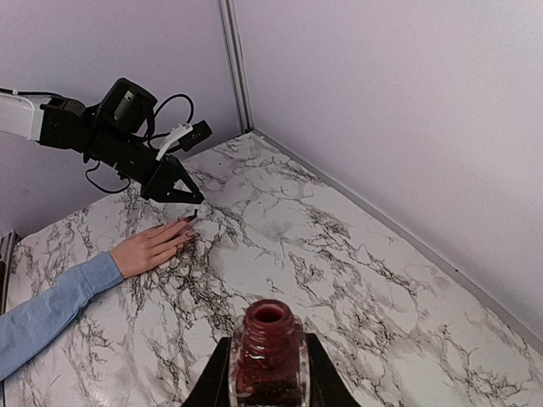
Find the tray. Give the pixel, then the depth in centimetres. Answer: I don't see the tray anywhere in the frame.
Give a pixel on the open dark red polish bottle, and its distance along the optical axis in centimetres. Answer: (269, 351), 7.6 cm
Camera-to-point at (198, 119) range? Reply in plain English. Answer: That's 74.7 cm.
